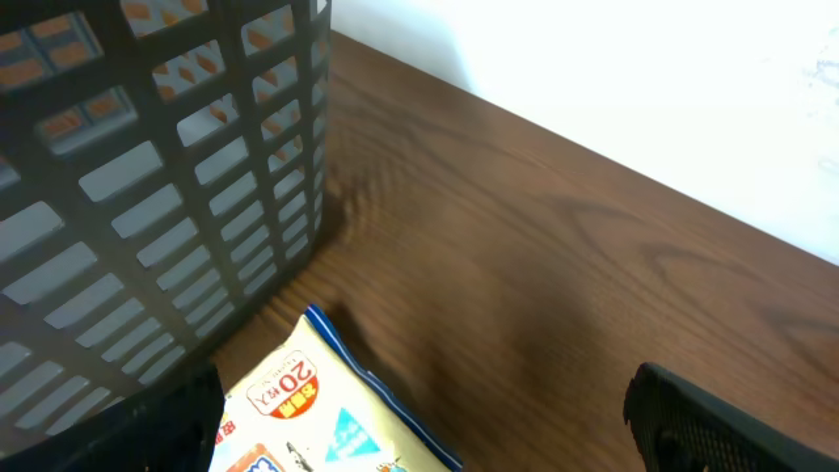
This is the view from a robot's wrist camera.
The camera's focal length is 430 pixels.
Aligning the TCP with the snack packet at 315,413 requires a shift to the left.
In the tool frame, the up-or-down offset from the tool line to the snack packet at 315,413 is 12.4 cm down.
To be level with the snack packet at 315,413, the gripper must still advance 10.1 cm.
